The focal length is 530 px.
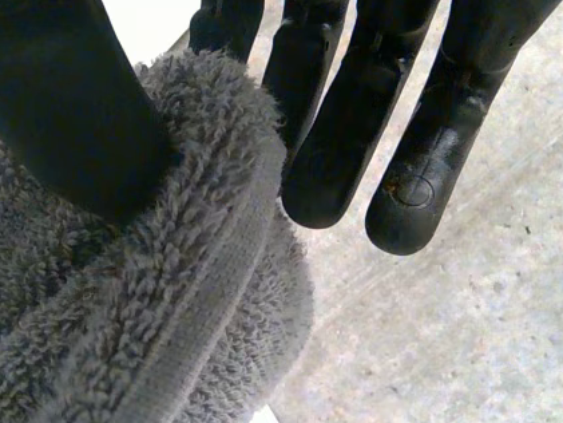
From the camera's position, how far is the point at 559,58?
0.713m

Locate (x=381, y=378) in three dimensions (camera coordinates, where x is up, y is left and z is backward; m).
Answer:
(-0.225, -0.135, -0.711)

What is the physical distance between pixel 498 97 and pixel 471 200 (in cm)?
14.3

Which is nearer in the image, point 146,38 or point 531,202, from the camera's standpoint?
point 531,202

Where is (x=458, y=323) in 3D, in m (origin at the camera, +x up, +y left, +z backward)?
(-0.144, -0.225, -0.688)

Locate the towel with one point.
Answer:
[18,366]

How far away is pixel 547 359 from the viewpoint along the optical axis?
2.098 ft

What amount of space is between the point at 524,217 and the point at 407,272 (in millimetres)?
160

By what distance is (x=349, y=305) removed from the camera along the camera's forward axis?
0.750 metres

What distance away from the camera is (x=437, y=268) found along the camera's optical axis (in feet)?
2.339

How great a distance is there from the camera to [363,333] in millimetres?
734

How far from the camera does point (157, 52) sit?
98.0cm

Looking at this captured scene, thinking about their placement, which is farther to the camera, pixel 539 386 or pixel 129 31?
pixel 129 31

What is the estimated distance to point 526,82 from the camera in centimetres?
72.3

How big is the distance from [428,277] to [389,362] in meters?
0.124

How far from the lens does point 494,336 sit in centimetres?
66.8

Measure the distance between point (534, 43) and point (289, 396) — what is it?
58.5cm
